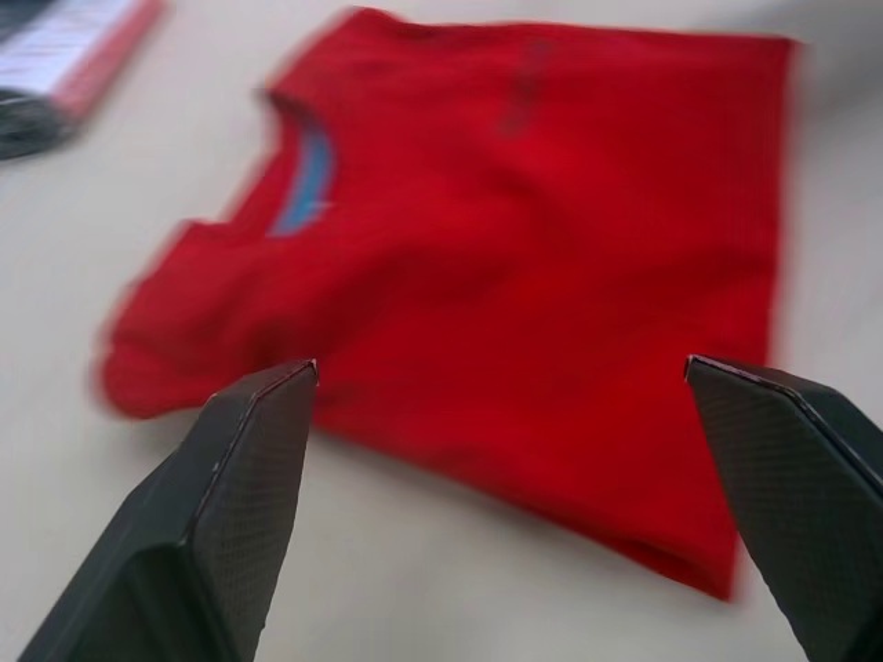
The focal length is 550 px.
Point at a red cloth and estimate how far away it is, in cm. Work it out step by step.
Location: (549, 221)
Edge pixels: (184, 232), (769, 321)
Size in pixels = √((769 − 184)² + (321 − 232)²) = 592 px
Real size ≈ 20.6 cm
Depth = focal length × real size / size in pixels = 550 × 20.6 / 592 = 19.1 cm
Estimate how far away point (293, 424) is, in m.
0.089
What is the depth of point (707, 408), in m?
0.095
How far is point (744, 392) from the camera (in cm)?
8.2
